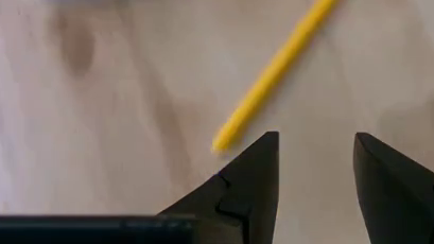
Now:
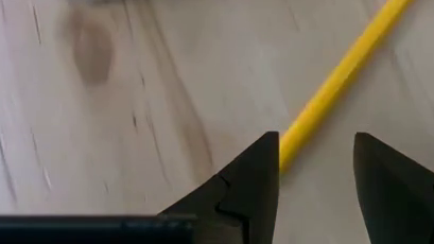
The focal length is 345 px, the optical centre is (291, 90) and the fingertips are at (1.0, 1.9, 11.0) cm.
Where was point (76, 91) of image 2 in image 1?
[65, 82]
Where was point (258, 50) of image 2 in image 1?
[216, 39]
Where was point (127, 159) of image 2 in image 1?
[109, 138]
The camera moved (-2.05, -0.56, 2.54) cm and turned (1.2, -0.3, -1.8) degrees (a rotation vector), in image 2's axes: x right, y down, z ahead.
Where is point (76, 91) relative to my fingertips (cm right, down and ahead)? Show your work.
Same point in image 1: (65, 82)
Lens distortion: small, but the point shifts too little to triangulate reliably
Depth ≈ 14.0 cm
Right of the camera = (x − centre x) × depth / focal length = (76 − 291) × 14.0 / 345 = -8.7 cm
Down from the camera = (y − centre y) × depth / focal length = (91 − 90) × 14.0 / 345 = 0.0 cm
From the fingertips = (right, down, depth) − fingertips = (-8.7, 0.0, 14.0) − (1.0, 1.9, 11.0) = (-9.7, -1.9, 3.0) cm
Between the fingers? no
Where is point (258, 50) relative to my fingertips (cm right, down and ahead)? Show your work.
Same point in image 1: (216, 39)
Lens distortion: small
With the camera's turn undone = (216, 39) rotated by (-1.2, 0.3, 1.8) degrees = (220, 44)
Disparity in x = 220 − 258 = -38 px
Pixels from centre = 220 − 291 = -71 px
Depth = (focal length × move right − pixels from centre × move ahead) / disparity = (345 × (-2.05) − (-71) × 2.54) / (-38) = (-707.25 − (-180.34)) / (-38) = -526.91 / (-38) = 13.9 cm
Right of the camera = (x − centre x) × depth / focal length = (258 − 291) × 13.9 / 345 = -1.3 cm
Down from the camera = (y − centre y) × depth / focal length = (50 − 90) × 13.9 / 345 = -1.6 cm
From the fingertips = (right, down, depth) − fingertips = (-1.3, -1.6, 13.9) − (1.0, 1.9, 11.0) = (-2.3, -3.5, 2.9) cm
Between the fingers? no
